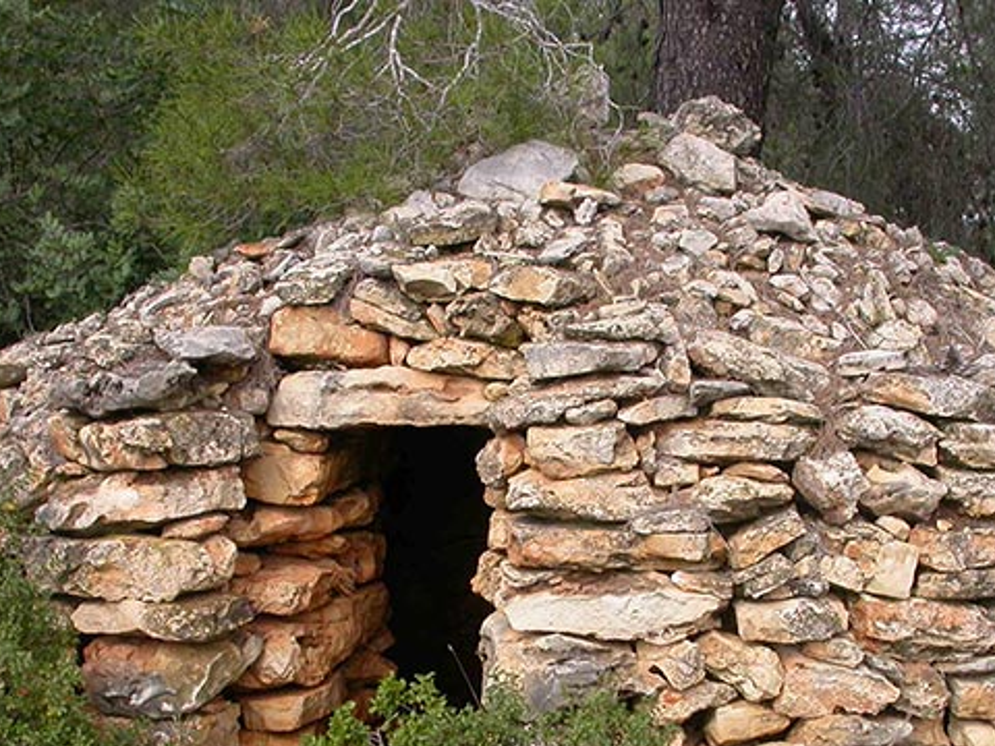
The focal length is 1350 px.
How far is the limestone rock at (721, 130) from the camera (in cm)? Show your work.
Opposite edges: (678, 107), (761, 141)
Physical size: about 33.7 cm
Apparent size = sqrt((761 - 678)^2 + (141 - 107)^2) = 90 px
Depth = focal length * physical size / apparent size = 1350 * 33.7 / 90 = 505.5 cm
